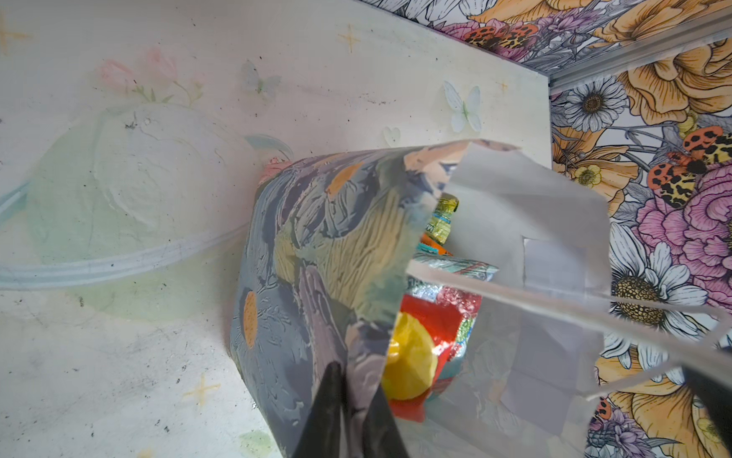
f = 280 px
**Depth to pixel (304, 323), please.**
approximately 11.5cm

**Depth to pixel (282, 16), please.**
approximately 30.9cm

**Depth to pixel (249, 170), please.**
approximately 29.4cm

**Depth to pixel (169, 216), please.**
approximately 25.5cm

